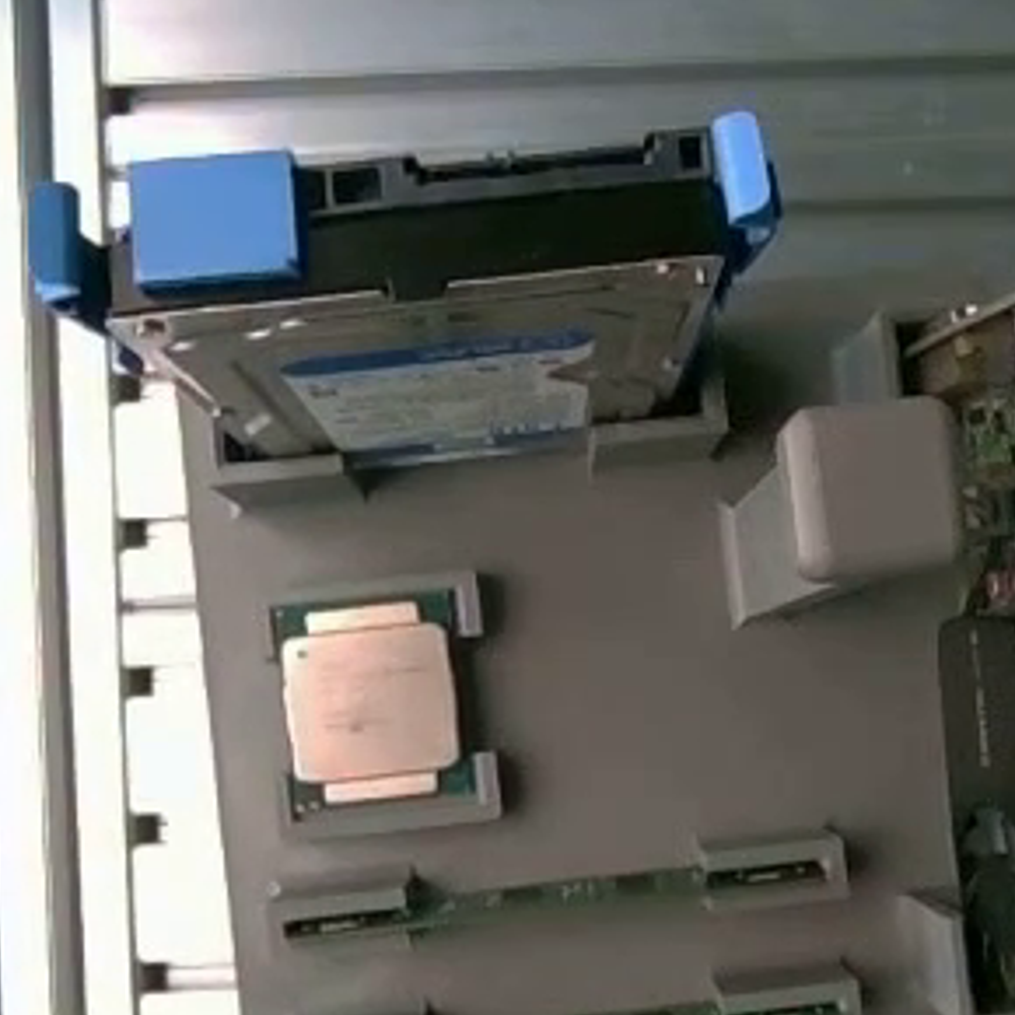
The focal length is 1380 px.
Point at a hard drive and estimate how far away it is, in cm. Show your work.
Position in the image: (383, 313)
Endpoints: (101, 326), (736, 274)
Apparent span = sqrt((736 - 101)**2 + (326 - 274)**2) = 637 px
Actual span ~ 10.5 cm
Depth = focal length * actual span / apparent span = 1380 * 10.5 / 637 = 22.7 cm
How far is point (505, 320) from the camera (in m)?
0.24
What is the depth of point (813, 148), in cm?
38.8
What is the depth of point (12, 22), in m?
0.38
